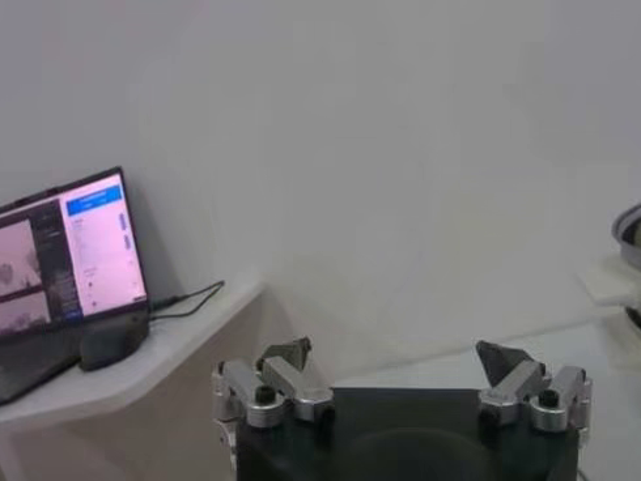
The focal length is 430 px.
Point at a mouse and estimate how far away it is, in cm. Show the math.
Pixel: (113, 337)
Endpoints: (80, 351), (148, 331)
Span in pixels = √((148 - 80)² + (351 - 331)²) = 71 px
Physical span ≈ 8.1 cm
Depth = focal length · physical span / span in pixels = 430 · 8.1 / 71 = 49.1 cm
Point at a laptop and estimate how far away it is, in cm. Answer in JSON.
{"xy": [50, 246], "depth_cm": 74.5}
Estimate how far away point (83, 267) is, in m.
0.728
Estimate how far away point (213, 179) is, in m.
0.709
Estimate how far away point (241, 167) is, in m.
0.698
